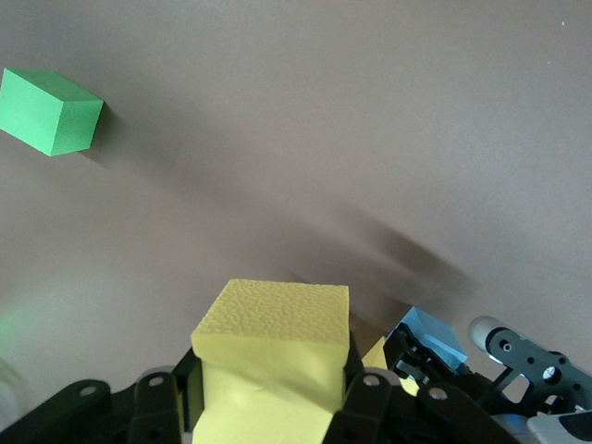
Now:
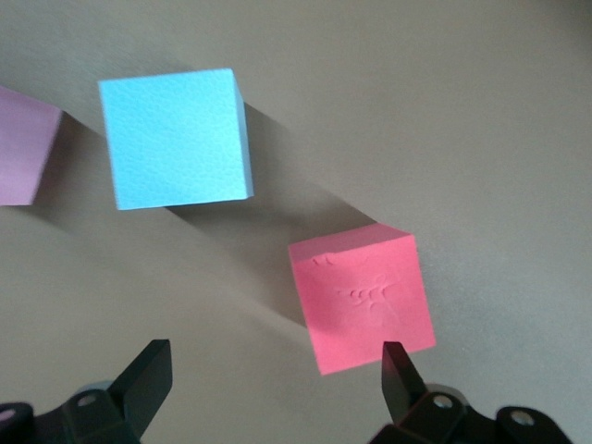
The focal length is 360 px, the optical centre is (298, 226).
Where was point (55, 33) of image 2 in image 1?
out of view
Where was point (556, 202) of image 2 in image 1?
out of view
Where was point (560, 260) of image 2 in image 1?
out of view
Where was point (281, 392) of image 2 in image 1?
[312, 21]
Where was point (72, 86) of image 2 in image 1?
out of view
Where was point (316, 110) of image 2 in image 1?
out of view
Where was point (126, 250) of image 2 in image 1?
out of view
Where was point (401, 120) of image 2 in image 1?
out of view
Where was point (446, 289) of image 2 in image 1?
out of view
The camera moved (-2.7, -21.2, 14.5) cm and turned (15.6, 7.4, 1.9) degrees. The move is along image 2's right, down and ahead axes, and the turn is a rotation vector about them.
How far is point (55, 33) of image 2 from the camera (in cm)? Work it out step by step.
Match in image 1: out of view, so can't triangulate
Depth ≈ 21.3 cm
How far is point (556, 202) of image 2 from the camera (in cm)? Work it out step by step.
Match in image 1: out of view, so can't triangulate
Depth ≈ 23.9 cm
